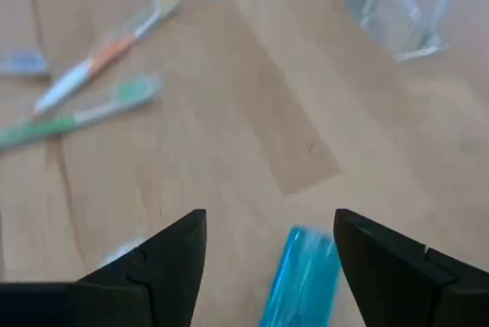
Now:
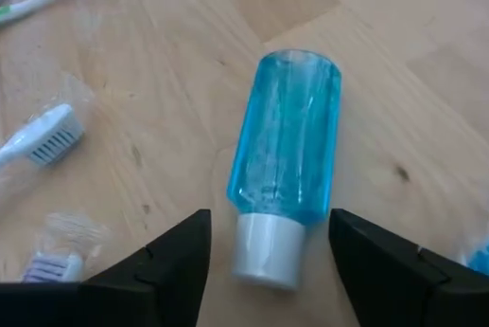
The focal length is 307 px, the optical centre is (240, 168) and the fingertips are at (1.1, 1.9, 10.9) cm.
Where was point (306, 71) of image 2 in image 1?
[310, 247]
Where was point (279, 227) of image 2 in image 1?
out of view
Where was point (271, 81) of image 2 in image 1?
[290, 253]
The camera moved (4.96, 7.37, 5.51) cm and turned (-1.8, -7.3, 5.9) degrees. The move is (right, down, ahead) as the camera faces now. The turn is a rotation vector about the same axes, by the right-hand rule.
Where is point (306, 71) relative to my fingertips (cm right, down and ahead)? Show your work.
In image 1: (310, 247)
Lens distortion: small
Corrected for the turn = (310, 247) rotated by (1.8, 7.3, -5.9) degrees = (360, 230)
Parallax in y = 230 - 71 = 159 px
Pixels from centre = 230 - 168 = 62 px
Depth = (focal length * move down - pixels from centre * move ahead) / parallax = (307 * 7.37 - 62 * 5.51) / 159 = (2262.59 - 341.62) / 159 = 1920.97 / 159 = 12.1 cm
Right of the camera = (x - centre x) * depth / focal length = (306 - 240) * 12.1 / 307 = 2.6 cm
Down from the camera = (y - centre y) * depth / focal length = (71 - 168) * 12.1 / 307 = -3.8 cm
From the fingertips = (right, down, depth) - fingertips = (2.6, -3.8, 12.1) - (1.1, 1.9, 10.9) = (1.5, -5.7, 1.2) cm
Between the fingers? no
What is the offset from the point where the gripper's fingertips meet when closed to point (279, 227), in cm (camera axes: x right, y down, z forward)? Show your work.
In image 1: out of view, so can't triangulate
Depth ~ 10.0 cm
Right of the camera = (x - centre x) * depth / focal length = (279 - 240) * 10.0 / 307 = 1.3 cm
Down from the camera = (y - centre y) * depth / focal length = (227 - 168) * 10.0 / 307 = 1.9 cm
From the fingertips = (right, down, depth) - fingertips = (1.3, 1.9, 10.0) - (1.1, 1.9, 10.9) = (0.2, 0.0, -0.9) cm
Between the fingers? yes
